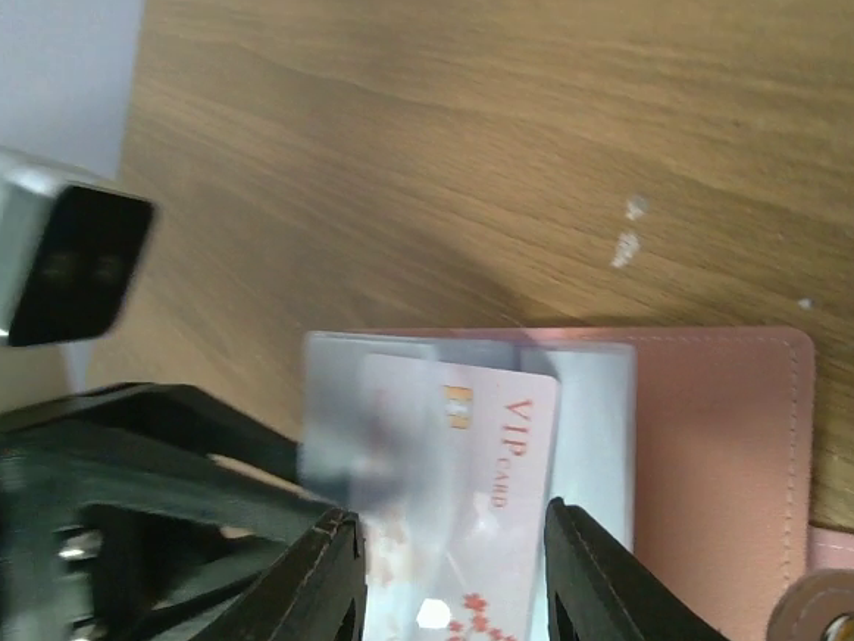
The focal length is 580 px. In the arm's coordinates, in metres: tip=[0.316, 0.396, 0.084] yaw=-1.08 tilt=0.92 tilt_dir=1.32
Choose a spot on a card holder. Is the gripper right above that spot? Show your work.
Card holder: at (716, 457)
Where the gripper would land: (623, 496)
Error right in the image ≈ 0.021 m
Error up in the image ≈ 0.010 m
Image right, in the arm's axes = (cos(yaw), sin(yaw)) = (cos(-1.08), sin(-1.08)) = (0.471, -0.882)
Image up, in the arm's axes = (-sin(yaw), cos(yaw)) = (0.882, 0.471)
Move = error right · image right + error up · image up = 0.021 · (0.471, -0.882) + 0.010 · (0.882, 0.471) = (0.019, -0.014) m
New position = tip + move = (0.316, 0.396) + (0.019, -0.014) = (0.335, 0.382) m
Distance to move = √(0.019² + (-0.014)²) = 0.024 m
Lined up (within 0.02 m)? 0.024 ≥ 0.02, so no
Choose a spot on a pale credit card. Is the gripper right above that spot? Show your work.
Pale credit card: at (465, 531)
Where the gripper would land: (623, 496)
Error right in the image ≈ -0.039 m
Error up in the image ≈ -0.012 m
Image right, in the arm's axes = (cos(yaw), sin(yaw)) = (cos(-1.08), sin(-1.08)) = (0.471, -0.882)
Image up, in the arm's axes = (-sin(yaw), cos(yaw)) = (0.882, 0.471)
Move = error right · image right + error up · image up = -0.039 · (0.471, -0.882) + (-0.012) · (0.882, 0.471) = (-0.029, 0.029) m
New position = tip + move = (0.316, 0.396) + (-0.029, 0.029) = (0.287, 0.425) m
Distance to move = √((-0.029)² + 0.029²) = 0.041 m
Lined up (within 0.02 m)? 0.041 ≥ 0.02, so no
